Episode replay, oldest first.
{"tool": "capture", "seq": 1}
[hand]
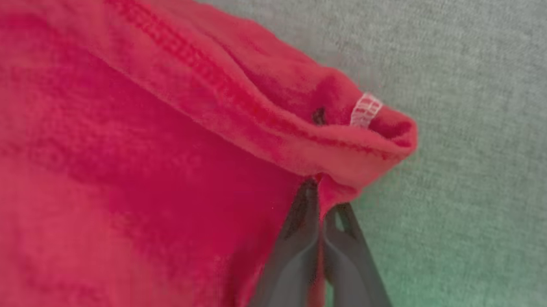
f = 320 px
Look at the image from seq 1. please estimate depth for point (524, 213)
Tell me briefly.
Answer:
I'd estimate 4.3 inches.
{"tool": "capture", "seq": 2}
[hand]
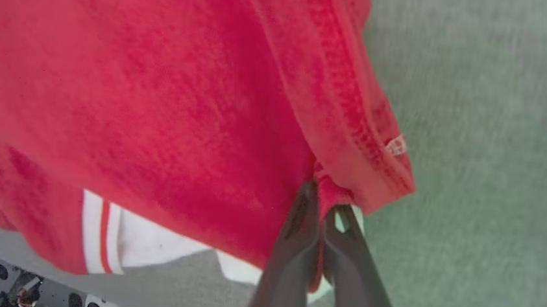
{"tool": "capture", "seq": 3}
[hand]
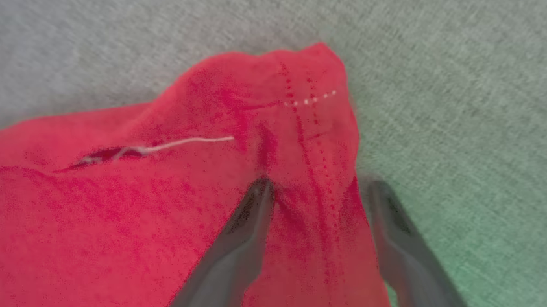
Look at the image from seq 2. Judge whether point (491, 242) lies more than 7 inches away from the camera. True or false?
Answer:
False.
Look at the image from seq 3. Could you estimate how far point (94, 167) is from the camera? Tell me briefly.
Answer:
It's about 4.1 inches away.
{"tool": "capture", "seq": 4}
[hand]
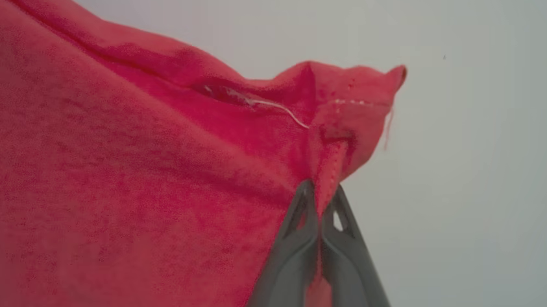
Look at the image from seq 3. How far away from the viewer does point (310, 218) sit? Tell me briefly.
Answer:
About 3.8 inches from the camera.
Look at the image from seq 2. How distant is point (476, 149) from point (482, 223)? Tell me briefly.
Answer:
It's about 1.0 inches.
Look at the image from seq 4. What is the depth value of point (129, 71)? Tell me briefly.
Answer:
I'd estimate 6.9 inches.
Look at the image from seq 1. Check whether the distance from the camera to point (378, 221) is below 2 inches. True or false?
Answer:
False.
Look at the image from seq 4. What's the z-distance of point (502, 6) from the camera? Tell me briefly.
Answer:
Maybe 9.5 inches.
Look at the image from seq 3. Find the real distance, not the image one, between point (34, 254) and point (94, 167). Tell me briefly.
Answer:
About 1.4 inches.
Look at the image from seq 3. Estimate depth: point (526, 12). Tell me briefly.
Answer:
Somewhere near 3.1 inches.
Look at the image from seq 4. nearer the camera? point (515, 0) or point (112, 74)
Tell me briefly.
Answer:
That's point (112, 74).
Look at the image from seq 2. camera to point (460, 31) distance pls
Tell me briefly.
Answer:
I'd say 3.4 inches.
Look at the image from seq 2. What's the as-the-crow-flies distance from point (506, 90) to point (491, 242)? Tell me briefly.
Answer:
roughly 2.0 inches
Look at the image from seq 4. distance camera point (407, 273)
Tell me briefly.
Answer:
11.2 inches or so.
